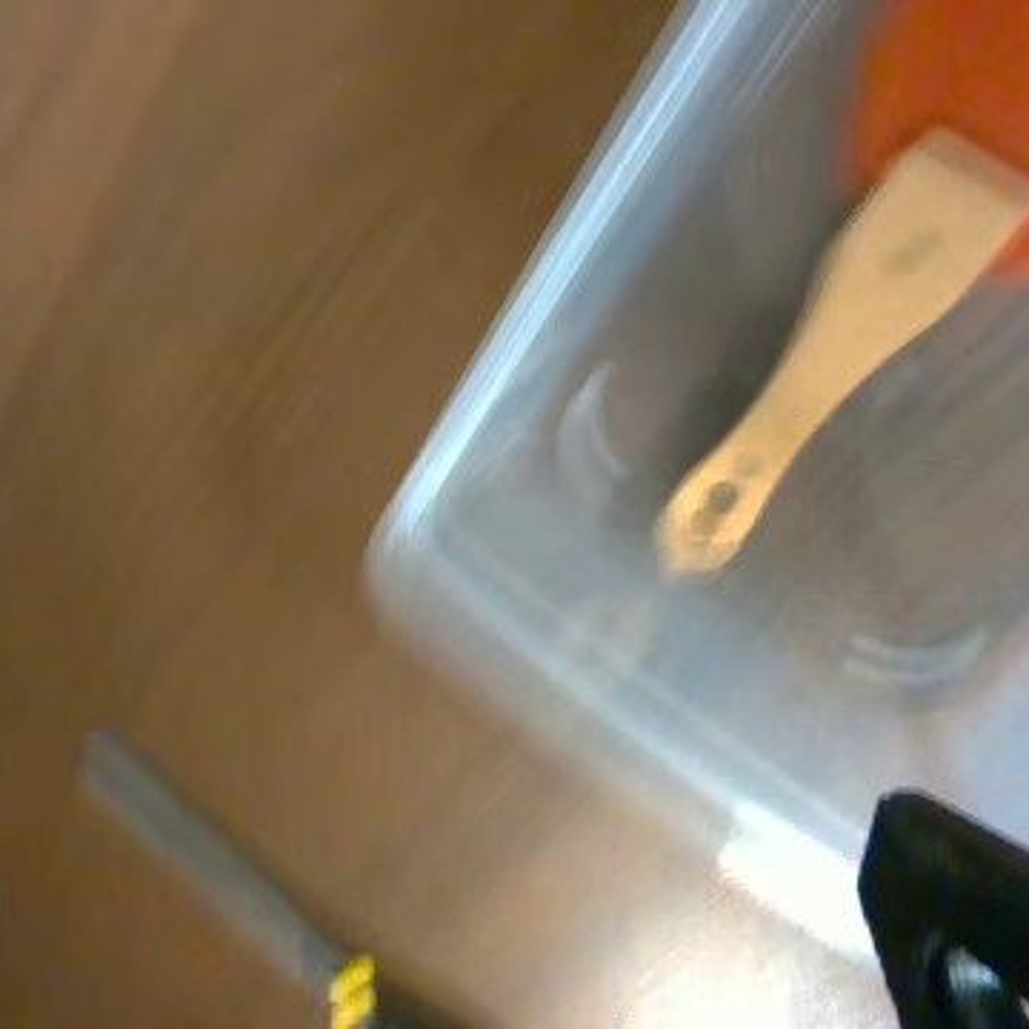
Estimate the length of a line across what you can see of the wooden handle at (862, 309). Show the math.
Real span ≈ 14.4 cm
Opposite edges: (661, 552), (990, 156)
Span in pixels = √((990 − 661)² + (552 − 156)²) = 515 px
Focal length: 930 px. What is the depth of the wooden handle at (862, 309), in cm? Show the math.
Depth = focal length × real span / span in pixels = 930 × 14.4 / 515 = 26.0 cm
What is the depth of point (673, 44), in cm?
26.3
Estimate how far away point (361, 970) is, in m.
0.404
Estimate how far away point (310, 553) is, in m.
0.352
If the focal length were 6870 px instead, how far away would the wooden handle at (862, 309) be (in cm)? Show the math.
Depth = focal length × real span / span in pixels = 6870 × 14.4 / 515 = 192.1 cm
